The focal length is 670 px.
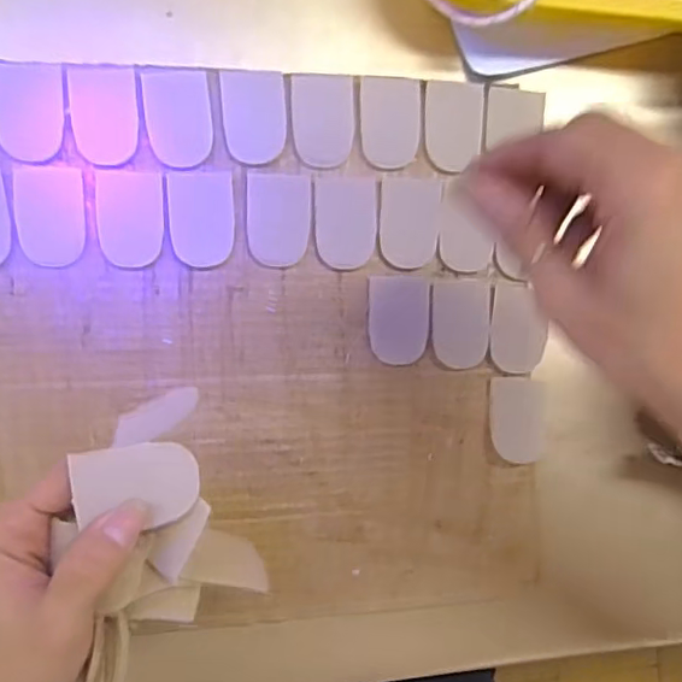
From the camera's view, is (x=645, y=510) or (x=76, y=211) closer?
(x=76, y=211)

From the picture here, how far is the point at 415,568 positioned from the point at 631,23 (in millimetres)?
318

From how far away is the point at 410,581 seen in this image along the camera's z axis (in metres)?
0.361

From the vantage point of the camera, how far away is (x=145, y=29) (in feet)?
1.183

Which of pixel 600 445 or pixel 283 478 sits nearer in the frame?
pixel 283 478

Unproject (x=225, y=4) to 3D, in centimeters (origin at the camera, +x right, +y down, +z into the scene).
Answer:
(-6.0, -17.4, 36.6)

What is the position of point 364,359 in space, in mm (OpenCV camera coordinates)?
(12, 11, 365)

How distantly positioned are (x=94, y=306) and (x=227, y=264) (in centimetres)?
7.0

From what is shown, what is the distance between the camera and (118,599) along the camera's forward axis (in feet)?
0.794

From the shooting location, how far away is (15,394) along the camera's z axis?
32.7cm

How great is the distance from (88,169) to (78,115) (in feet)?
0.086

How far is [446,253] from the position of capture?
37.5cm

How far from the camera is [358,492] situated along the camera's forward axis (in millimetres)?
360

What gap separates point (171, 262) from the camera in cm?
34.8

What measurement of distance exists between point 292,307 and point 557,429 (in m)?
0.166

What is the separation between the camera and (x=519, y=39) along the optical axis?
0.411 m

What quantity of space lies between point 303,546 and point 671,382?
0.203m

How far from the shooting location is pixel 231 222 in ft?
1.154

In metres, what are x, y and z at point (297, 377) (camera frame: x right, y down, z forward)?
(-0.024, 0.020, 0.358)

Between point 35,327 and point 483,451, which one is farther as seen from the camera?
point 483,451

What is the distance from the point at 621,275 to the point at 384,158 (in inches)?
6.84
